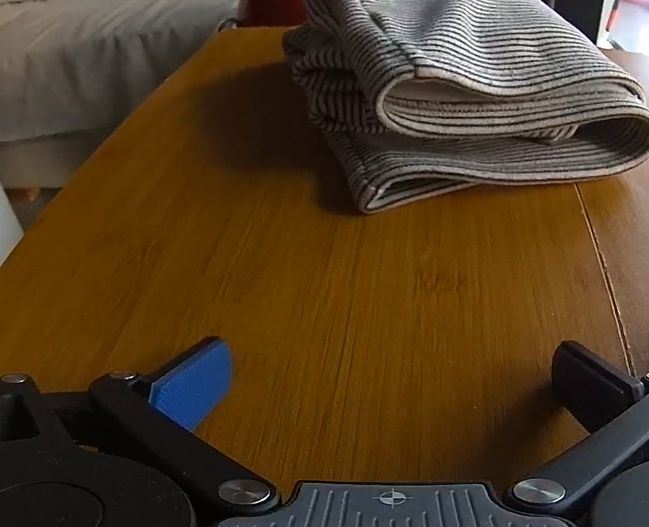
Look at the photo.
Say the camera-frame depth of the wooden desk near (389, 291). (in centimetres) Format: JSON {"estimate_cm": 18.3}
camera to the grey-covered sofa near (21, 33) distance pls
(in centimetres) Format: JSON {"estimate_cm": 91.1}
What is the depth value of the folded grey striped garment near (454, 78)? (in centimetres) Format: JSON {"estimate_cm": 18.4}
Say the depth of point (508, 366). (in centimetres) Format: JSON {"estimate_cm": 15.4}
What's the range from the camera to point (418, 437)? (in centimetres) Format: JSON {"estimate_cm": 14.0}
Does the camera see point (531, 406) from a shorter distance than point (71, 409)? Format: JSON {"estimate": false}
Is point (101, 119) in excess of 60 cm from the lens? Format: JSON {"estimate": true}
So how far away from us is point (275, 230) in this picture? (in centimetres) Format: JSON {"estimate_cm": 21.4}
